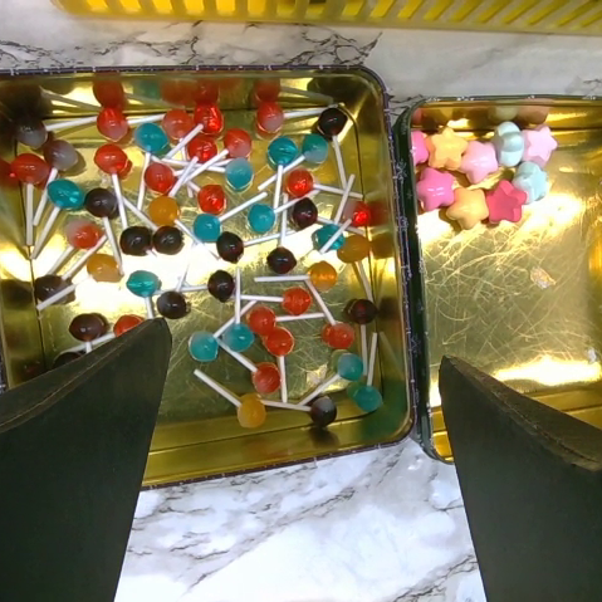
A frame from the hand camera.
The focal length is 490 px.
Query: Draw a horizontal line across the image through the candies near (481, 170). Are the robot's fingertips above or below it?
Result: below
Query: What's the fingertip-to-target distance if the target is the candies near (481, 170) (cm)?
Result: 17.7 cm
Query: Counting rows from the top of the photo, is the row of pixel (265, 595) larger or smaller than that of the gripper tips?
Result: larger
